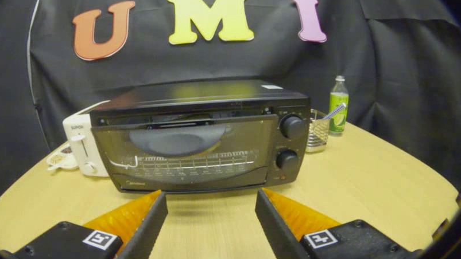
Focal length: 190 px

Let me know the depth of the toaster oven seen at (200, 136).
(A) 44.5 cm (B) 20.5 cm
B
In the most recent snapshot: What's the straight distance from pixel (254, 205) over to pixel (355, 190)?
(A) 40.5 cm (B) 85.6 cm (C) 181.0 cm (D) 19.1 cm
D
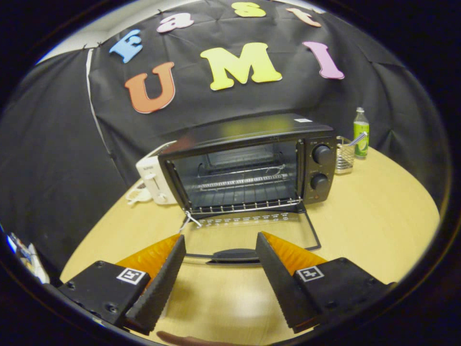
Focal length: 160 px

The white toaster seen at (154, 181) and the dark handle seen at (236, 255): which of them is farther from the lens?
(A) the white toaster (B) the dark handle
A
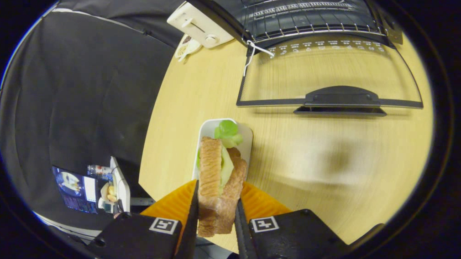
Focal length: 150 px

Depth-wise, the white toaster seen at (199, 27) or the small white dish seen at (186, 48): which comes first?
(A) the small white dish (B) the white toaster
B
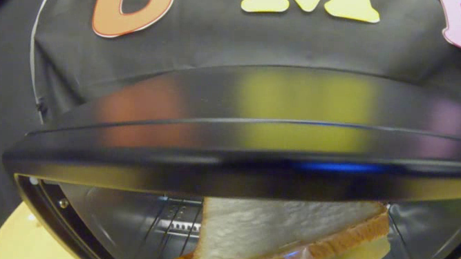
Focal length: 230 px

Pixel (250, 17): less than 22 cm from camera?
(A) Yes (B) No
B
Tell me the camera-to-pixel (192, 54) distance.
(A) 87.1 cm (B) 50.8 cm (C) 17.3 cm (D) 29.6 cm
B
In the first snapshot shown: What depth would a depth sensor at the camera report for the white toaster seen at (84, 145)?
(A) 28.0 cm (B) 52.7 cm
A
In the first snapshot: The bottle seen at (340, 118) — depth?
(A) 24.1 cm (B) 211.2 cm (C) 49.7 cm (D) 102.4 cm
C
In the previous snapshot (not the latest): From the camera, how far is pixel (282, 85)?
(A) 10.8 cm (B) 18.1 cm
B
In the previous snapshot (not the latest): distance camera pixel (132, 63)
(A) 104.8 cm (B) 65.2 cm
B
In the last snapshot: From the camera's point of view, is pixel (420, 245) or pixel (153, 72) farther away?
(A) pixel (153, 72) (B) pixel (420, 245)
A
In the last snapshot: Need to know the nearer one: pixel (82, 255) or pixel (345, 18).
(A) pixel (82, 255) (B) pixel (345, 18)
A
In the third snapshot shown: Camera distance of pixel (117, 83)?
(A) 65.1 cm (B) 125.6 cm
A
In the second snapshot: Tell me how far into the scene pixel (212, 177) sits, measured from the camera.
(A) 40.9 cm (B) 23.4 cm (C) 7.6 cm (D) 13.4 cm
A
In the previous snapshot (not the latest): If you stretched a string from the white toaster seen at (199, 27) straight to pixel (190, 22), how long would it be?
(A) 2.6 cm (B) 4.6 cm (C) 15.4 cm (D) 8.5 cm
A
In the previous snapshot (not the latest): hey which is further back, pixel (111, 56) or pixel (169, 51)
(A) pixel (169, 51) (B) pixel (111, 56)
A
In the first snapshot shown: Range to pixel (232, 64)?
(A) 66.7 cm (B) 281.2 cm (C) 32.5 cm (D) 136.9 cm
A
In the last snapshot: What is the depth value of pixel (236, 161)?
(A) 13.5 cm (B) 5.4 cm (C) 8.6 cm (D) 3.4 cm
B
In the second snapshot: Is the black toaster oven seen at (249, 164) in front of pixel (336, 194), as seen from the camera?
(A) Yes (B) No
B
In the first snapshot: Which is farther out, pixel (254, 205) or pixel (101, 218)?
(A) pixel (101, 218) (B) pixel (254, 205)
B
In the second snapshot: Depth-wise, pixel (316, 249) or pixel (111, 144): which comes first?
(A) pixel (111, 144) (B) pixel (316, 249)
B
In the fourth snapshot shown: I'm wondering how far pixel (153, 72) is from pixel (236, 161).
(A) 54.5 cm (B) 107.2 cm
A
